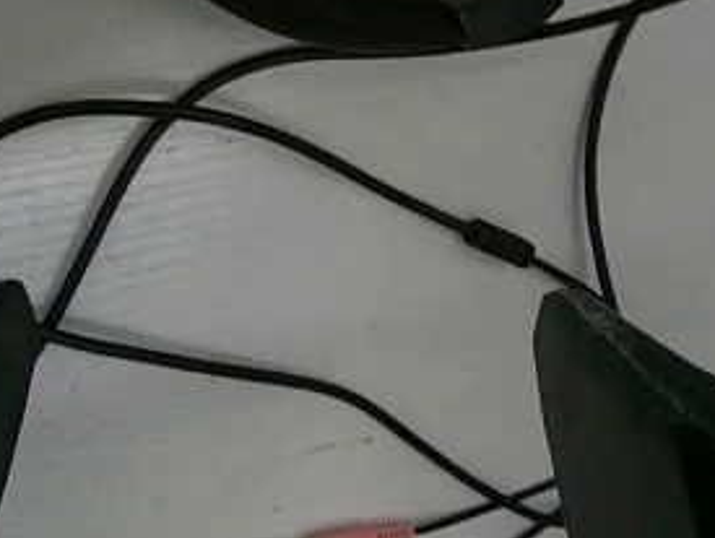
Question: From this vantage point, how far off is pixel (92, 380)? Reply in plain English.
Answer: The camera's distance to pixel (92, 380) comes out to 24.4 cm.

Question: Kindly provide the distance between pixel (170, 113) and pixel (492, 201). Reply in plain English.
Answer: Measured in 3D, the distance from pixel (170, 113) to pixel (492, 201) is 9.7 cm.

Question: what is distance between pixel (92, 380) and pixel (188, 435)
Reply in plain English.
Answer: Going straight from pixel (92, 380) to pixel (188, 435) covers 3.1 cm.

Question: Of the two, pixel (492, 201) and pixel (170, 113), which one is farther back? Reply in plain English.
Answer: Comparing how far pixel (492, 201) and pixel (170, 113) are from the camera, the farther is pixel (492, 201).

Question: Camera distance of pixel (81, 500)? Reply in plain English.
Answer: As far as I can tell, pixel (81, 500) is 25.5 cm from the camera.

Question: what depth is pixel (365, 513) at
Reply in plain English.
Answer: Pixel (365, 513) sits 29.8 cm from the camera.

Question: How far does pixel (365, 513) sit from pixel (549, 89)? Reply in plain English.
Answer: distance from pixel (549, 89) to pixel (365, 513) is roughly 13.0 cm

